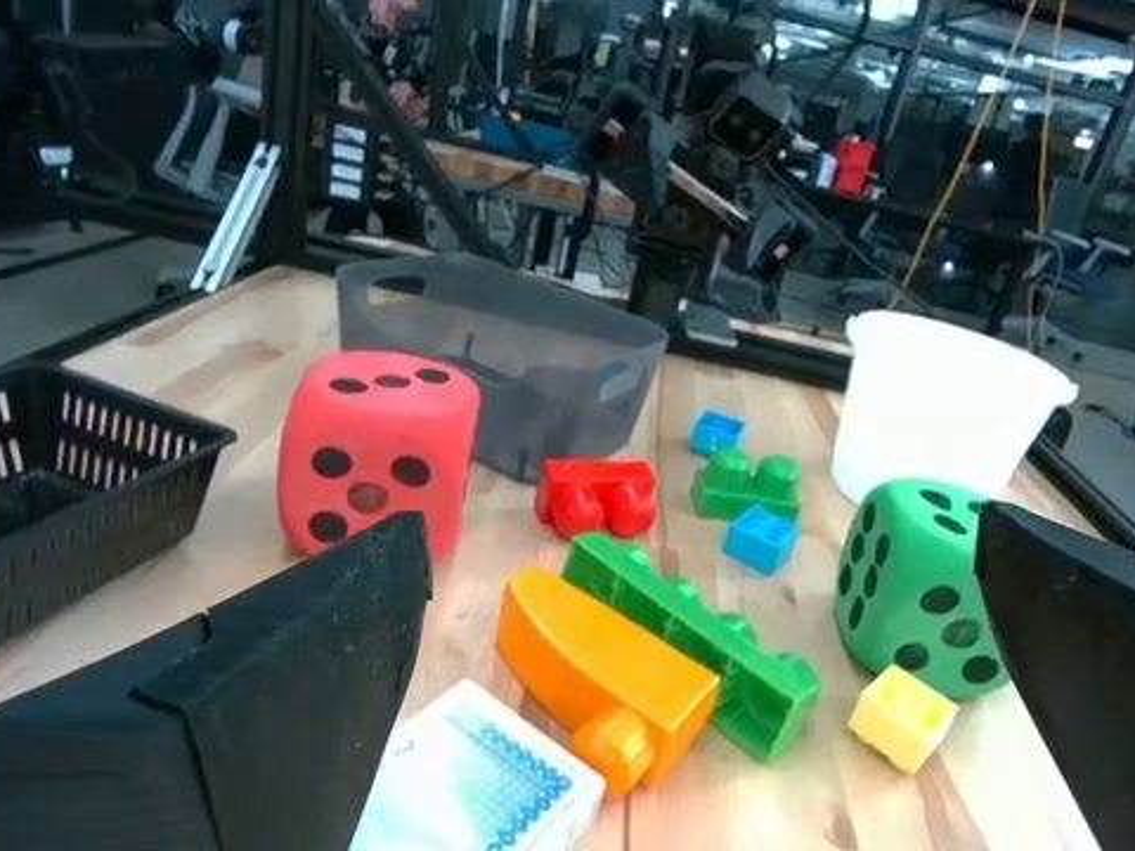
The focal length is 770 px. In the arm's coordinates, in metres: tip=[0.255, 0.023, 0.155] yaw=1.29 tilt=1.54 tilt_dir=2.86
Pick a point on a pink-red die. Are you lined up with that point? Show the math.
Pink-red die: at (379, 450)
Where the gripper would land if lowered vertically: below the image
Error right in the image ≈ -0.110 m
Error up in the image ≈ 0.204 m
Image right, in the arm's axes = (cos(yaw), sin(yaw)) = (cos(1.29), sin(1.29)) = (0.277, 0.961)
Image up, in the arm's axes = (-sin(yaw), cos(yaw)) = (-0.961, 0.277)
Move = error right × image right + error up × image up = -0.110 × (0.277, 0.961) + 0.204 × (-0.961, 0.277) = (-0.227, -0.049) m
Goal = tip + move = (0.255, 0.023) + (-0.227, -0.049) = (0.028, -0.026) m
Distance to move = √((-0.227)² + (-0.049)²) = 0.232 m
Lined up (within 0.02 m)? 0.232 ≥ 0.02, so no
